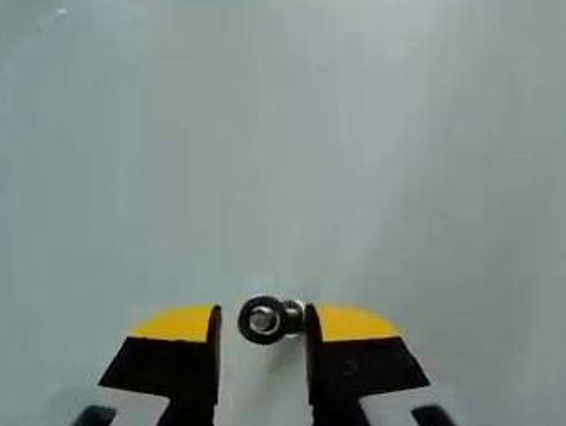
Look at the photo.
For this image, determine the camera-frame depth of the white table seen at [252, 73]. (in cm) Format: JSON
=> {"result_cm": 24.0}
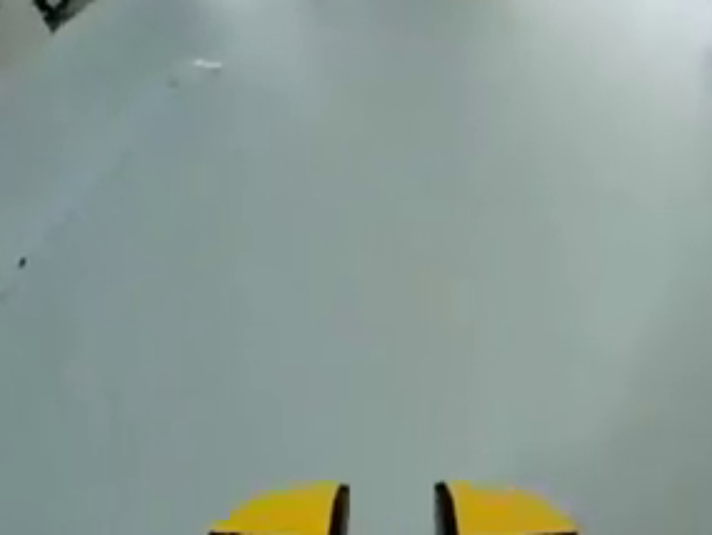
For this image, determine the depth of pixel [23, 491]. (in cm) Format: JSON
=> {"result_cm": 25.5}
